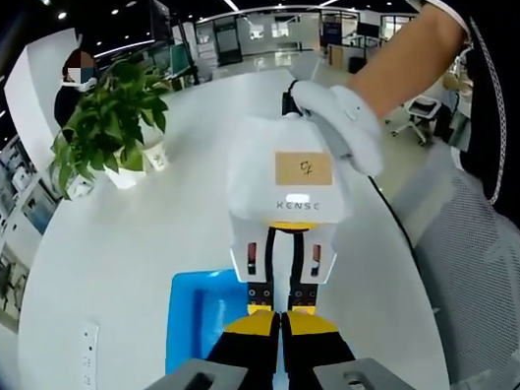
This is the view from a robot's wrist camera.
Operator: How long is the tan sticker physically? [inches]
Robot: 1.0
